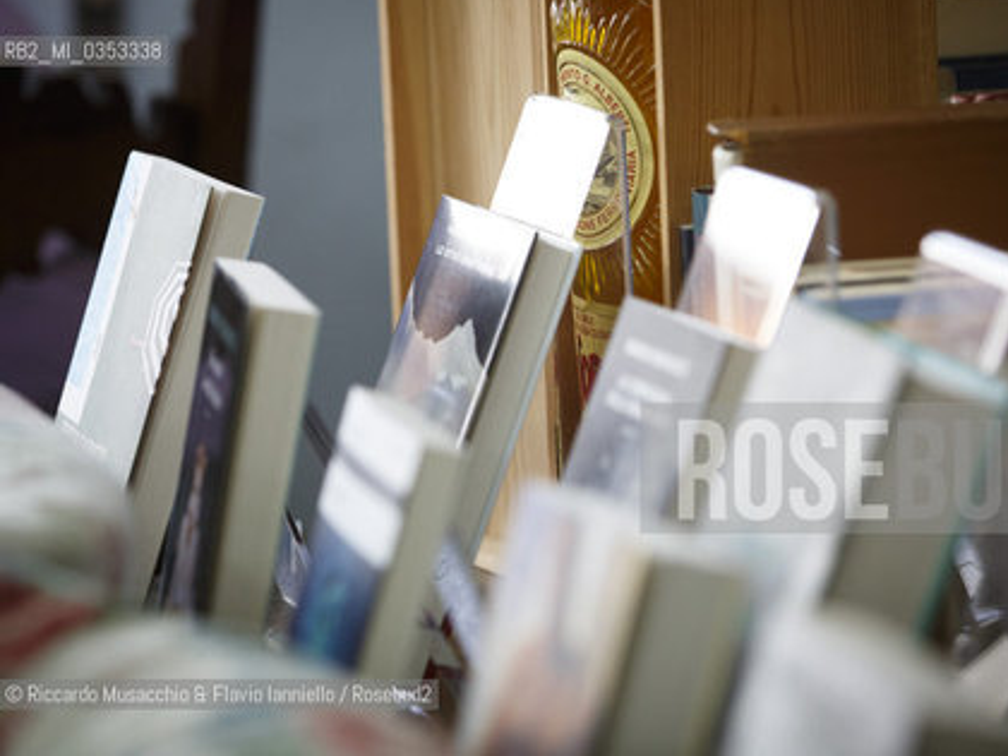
The photo places the book seen at x=152, y=330 at a depth of 1389 mm.
Seen from the camera, pixel x=805, y=543 lies at a depth of 945 mm.
From the viewpoint of this photo, the paperback book seen at x=241, y=447 is 1091 mm away.
Measured from the camera, pixel x=373, y=610 is 1013 mm away.
Pixel x=858, y=560 has a depth from the camera of 926 mm.
In this image, the depth of pixel x=822, y=214 is roughly 1095 mm.
The paperback book seen at x=241, y=447 and the book seen at x=152, y=330 sit about 316 mm from each other.
